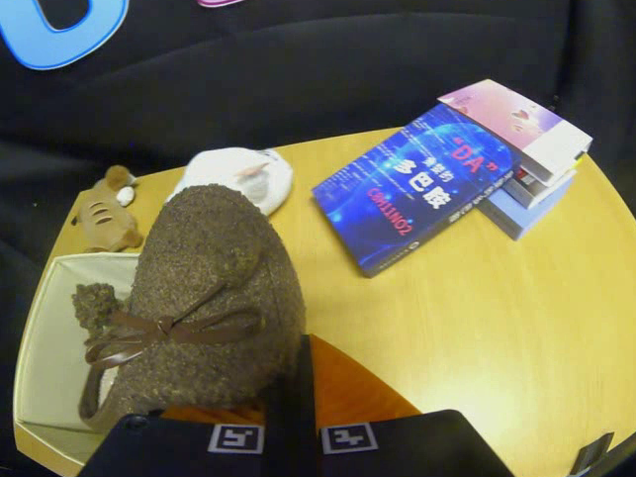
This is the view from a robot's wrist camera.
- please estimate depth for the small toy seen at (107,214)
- roughly 514 mm
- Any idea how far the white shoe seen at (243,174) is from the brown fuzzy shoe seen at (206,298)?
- roughly 323 mm
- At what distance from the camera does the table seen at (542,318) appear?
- roughly 330 mm
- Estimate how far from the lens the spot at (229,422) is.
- roughly 80 mm
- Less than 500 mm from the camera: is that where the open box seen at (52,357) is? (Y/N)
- Y
